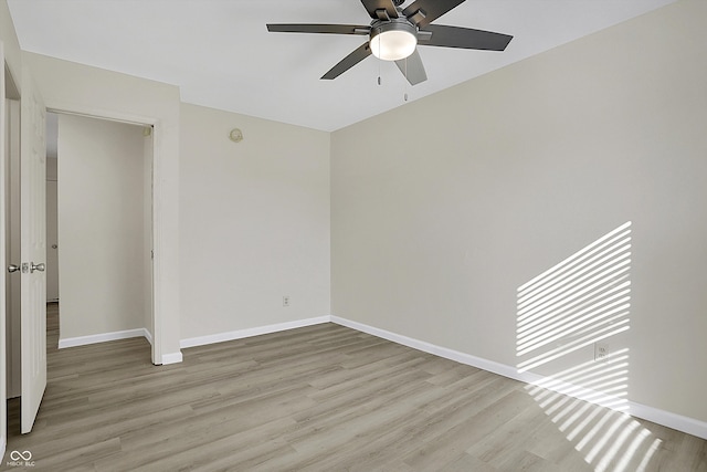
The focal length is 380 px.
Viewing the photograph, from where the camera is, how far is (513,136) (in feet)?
9.90

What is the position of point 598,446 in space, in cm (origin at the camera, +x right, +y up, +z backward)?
(136, -116, -209)

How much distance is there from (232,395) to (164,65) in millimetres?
2595

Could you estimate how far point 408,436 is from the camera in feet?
7.22

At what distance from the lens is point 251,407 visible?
254 cm

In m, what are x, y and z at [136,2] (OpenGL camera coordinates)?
(-1.27, 1.36, -2.20)

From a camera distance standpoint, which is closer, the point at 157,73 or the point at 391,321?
the point at 157,73

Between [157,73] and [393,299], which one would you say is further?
[393,299]

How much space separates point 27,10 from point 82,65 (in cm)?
72

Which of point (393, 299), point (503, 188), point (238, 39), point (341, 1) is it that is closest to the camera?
point (341, 1)

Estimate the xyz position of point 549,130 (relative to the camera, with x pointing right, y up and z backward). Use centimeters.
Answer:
(146, 78, -280)

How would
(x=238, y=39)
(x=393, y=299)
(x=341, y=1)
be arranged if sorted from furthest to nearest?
1. (x=393, y=299)
2. (x=238, y=39)
3. (x=341, y=1)

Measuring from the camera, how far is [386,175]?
4.15 m

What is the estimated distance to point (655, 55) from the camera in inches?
90.6

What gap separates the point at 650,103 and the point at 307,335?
3.63m

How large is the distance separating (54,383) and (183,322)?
3.67ft

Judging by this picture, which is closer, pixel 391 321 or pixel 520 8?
pixel 520 8

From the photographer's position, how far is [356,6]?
222 cm

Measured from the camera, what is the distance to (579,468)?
1900mm

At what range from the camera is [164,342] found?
11.0 feet

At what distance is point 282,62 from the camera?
2.94 meters

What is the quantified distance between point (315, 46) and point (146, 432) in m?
2.71

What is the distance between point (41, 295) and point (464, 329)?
3.27 metres
